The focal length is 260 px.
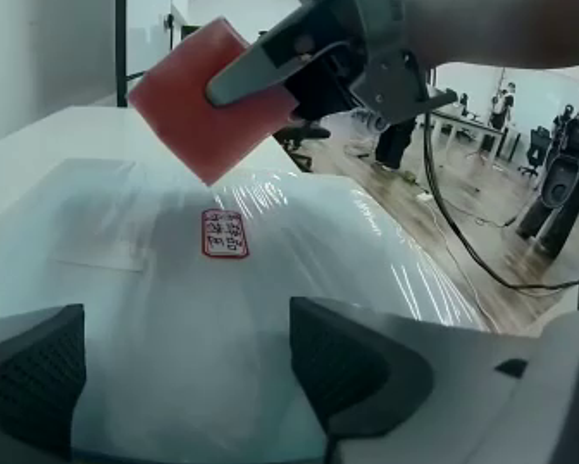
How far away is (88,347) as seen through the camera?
0.272 ft

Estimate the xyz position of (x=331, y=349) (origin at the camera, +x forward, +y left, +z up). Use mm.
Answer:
(79, -13, -34)

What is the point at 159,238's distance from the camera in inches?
5.85

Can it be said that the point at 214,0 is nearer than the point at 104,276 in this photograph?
No

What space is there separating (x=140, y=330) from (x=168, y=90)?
165 mm

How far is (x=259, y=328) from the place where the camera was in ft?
0.405

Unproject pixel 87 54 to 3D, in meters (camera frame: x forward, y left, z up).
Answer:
(0.772, 0.898, 0.842)

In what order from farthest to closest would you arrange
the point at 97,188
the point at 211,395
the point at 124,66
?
the point at 124,66 → the point at 97,188 → the point at 211,395

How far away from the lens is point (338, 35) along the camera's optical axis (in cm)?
14.6

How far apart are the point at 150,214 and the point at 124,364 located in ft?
0.362

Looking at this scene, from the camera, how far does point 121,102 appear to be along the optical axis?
703mm

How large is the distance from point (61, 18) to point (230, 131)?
1101 millimetres

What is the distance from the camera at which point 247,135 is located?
0.637 ft

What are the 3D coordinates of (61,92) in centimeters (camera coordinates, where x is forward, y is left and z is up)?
(65.1, 87.4, 55.0)

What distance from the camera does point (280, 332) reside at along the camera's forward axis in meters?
0.126

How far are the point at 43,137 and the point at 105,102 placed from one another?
1118 millimetres

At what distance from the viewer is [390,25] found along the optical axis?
0.129 metres

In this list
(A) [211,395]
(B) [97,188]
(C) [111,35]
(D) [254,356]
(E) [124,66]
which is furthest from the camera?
(C) [111,35]

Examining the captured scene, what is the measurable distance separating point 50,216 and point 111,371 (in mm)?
122

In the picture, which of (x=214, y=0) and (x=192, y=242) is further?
(x=214, y=0)

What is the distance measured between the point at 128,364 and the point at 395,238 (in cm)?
21.0

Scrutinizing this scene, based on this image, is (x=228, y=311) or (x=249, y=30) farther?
(x=249, y=30)

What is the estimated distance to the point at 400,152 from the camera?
3.328m
